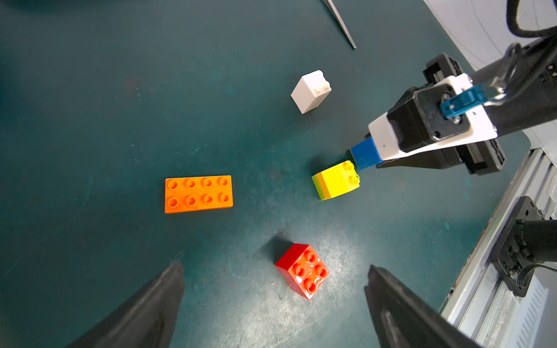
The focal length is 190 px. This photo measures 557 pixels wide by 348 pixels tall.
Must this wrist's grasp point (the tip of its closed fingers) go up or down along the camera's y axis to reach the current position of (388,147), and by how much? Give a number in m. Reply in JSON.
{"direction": "up", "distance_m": 0.066}

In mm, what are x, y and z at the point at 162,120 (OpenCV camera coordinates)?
(-123, -49, 212)

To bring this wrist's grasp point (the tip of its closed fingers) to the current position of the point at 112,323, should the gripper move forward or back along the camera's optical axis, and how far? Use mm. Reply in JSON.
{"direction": "back", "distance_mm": 32}

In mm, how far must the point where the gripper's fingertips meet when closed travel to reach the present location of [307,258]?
91

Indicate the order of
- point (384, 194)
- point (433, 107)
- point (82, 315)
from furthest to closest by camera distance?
point (384, 194)
point (82, 315)
point (433, 107)

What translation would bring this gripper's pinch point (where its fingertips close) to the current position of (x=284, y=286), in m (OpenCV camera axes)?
(0.008, 0.063, 0.108)

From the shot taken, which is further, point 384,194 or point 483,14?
point 483,14

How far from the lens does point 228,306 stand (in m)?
0.182

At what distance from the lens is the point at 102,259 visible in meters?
0.163

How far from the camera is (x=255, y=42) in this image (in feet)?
0.934

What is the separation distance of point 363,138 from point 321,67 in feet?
0.413

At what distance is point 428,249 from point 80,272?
0.395 m

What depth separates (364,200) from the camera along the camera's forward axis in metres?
0.266

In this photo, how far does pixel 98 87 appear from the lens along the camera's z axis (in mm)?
200

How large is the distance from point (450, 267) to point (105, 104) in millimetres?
477

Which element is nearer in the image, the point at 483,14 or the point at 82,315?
the point at 82,315

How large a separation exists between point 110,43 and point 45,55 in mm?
57

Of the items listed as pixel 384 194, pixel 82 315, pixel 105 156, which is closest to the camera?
pixel 82 315

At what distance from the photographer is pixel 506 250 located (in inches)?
12.64

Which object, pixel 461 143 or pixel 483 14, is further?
pixel 483 14

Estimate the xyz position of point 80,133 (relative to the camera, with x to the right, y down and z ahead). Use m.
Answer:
(-0.185, -0.032, 0.184)

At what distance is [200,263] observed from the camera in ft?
0.607

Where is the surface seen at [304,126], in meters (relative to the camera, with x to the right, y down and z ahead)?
(0.038, -0.055, 0.270)

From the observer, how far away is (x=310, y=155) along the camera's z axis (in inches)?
10.18

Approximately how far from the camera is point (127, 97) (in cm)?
20.7

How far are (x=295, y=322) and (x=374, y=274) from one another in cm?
14.5

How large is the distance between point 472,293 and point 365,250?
0.631 feet
